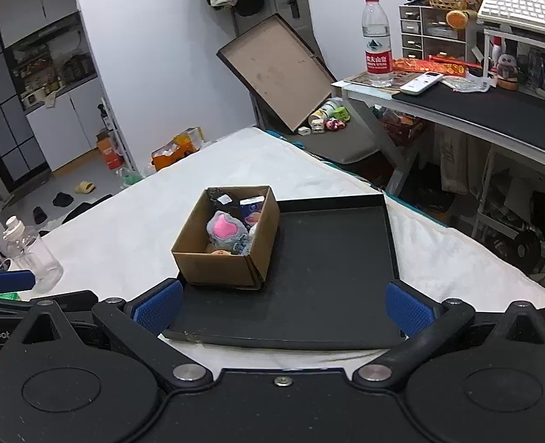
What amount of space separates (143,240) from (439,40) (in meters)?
0.960

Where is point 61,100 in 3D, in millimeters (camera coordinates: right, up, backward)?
(-1937, 1067, -2232)

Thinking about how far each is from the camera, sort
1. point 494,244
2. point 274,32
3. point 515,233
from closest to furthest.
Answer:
point 515,233
point 494,244
point 274,32

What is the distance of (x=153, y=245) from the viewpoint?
2.410 ft

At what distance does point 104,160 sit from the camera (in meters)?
2.478

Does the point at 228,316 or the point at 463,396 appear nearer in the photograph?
the point at 463,396

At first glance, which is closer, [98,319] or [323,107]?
[98,319]

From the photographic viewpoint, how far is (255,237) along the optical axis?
534mm

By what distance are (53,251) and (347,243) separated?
86.6cm

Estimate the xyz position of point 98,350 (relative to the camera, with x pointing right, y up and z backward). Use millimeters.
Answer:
(-40, -30, -59)

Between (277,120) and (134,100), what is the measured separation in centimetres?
107.1

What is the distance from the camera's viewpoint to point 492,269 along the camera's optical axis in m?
0.456

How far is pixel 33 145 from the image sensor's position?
255.0 centimetres

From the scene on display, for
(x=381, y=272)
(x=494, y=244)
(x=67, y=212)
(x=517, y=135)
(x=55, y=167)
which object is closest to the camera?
(x=517, y=135)

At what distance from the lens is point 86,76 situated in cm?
236.8

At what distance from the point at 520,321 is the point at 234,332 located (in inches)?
19.02

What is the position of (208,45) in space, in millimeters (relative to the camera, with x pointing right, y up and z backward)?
(-415, 1099, -1727)

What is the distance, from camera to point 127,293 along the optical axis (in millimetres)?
621

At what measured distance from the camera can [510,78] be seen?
519mm

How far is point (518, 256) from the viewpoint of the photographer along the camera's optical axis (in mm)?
660

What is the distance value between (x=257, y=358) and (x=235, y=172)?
587mm

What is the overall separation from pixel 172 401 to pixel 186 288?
57.9 centimetres
